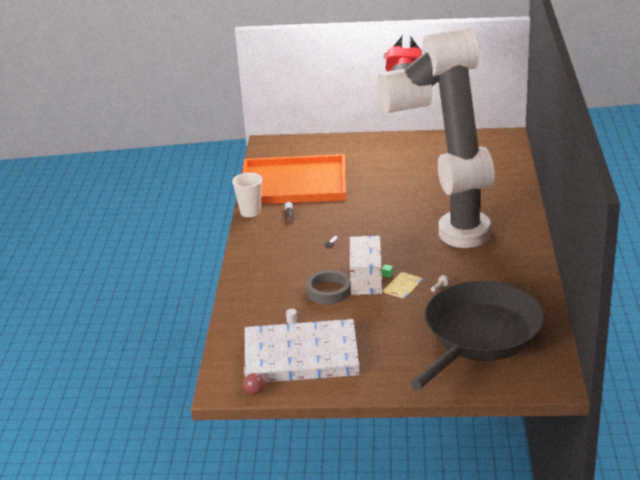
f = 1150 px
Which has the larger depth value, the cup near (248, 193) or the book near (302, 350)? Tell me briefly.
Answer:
The farther one is the cup.
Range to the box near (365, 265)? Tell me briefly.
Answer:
Close to 2.46 meters.
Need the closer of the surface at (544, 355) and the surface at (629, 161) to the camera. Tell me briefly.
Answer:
Closer: the surface at (544, 355)
